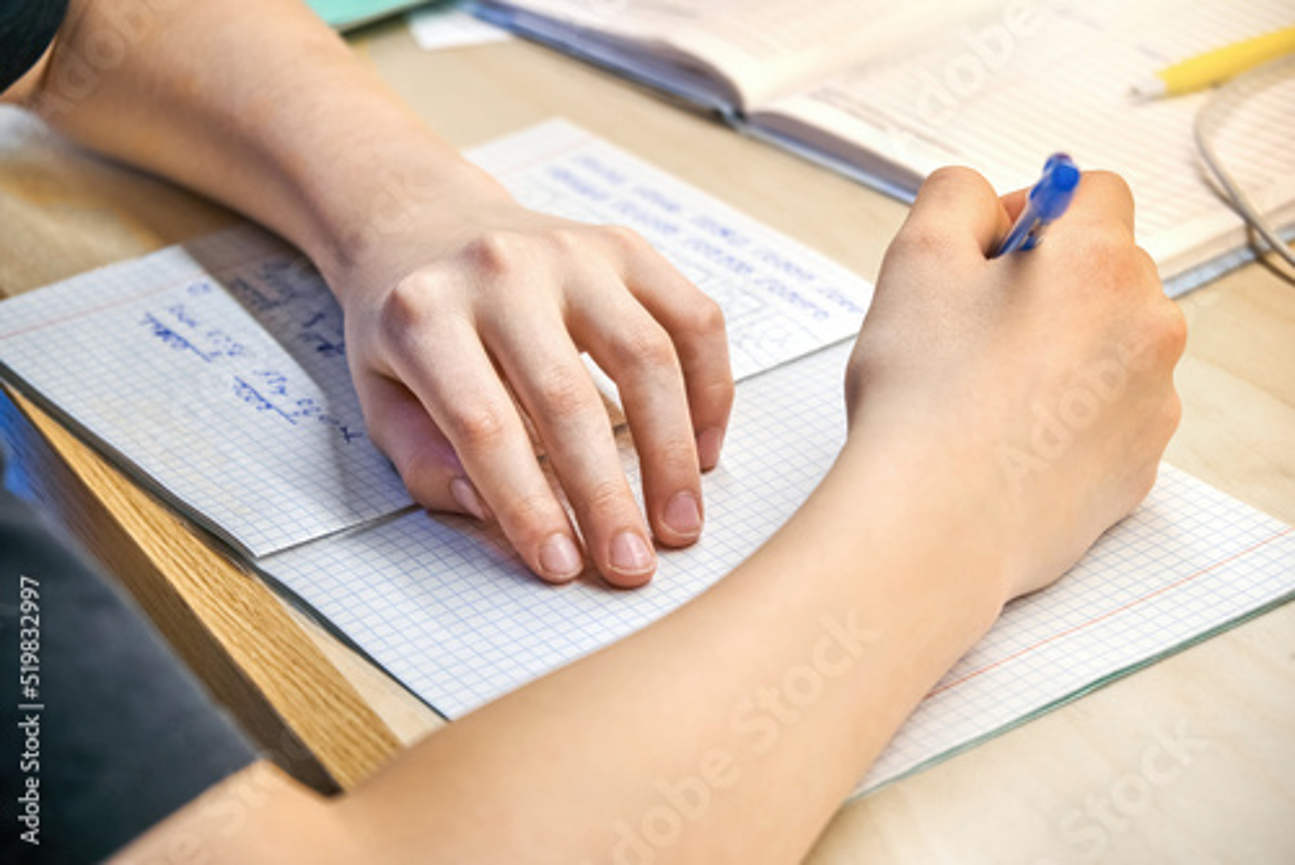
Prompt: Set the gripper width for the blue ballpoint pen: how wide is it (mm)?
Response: Around 9 mm.

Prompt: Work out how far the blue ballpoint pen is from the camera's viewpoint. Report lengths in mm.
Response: Around 574 mm.

